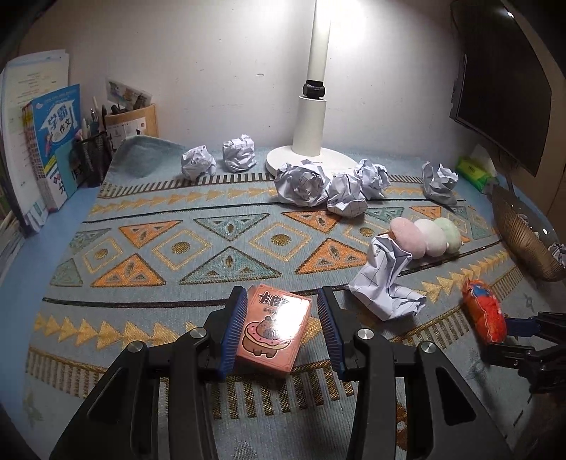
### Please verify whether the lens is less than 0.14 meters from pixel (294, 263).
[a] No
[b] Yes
[a]

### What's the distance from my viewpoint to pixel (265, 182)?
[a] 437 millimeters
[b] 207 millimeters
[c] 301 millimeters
[c]

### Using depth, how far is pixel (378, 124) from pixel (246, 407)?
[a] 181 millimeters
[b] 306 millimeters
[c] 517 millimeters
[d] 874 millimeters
[c]

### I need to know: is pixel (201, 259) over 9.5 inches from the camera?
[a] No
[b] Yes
[a]

